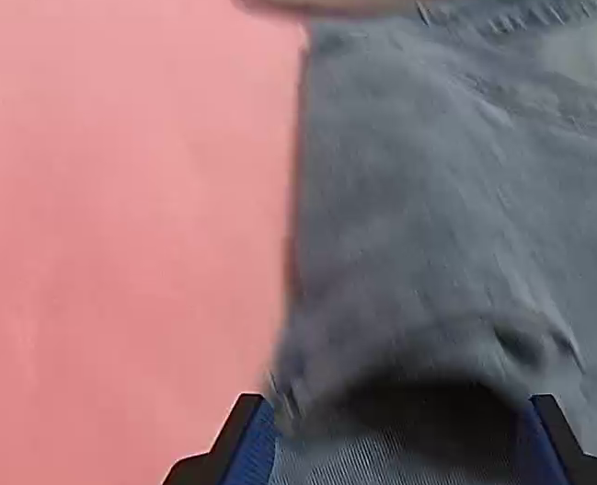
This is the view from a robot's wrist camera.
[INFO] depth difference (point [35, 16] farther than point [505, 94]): 7.3 cm.
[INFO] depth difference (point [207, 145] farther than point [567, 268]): 4.9 cm.
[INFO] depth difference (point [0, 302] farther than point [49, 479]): 3.9 cm.
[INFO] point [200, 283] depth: 19.9 cm.
